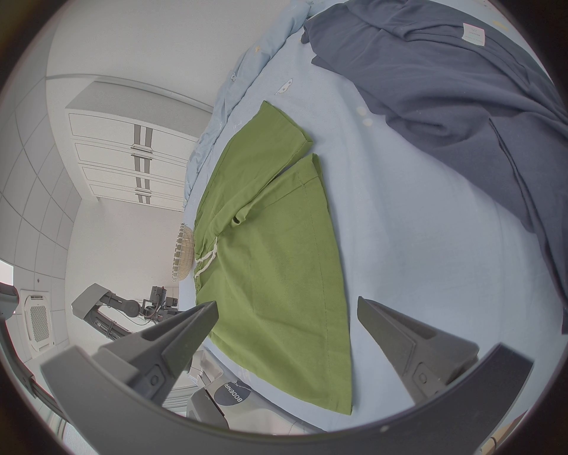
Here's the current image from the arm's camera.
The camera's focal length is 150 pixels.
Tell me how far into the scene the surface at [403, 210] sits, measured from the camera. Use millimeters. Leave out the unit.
95
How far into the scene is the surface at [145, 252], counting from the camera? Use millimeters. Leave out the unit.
2368
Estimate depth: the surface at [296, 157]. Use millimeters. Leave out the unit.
178
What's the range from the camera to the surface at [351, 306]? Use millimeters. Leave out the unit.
113
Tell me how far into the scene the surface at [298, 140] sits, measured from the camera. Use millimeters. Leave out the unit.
184
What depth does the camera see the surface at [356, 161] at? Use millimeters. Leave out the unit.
128
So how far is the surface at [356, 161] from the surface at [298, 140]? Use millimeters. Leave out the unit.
91
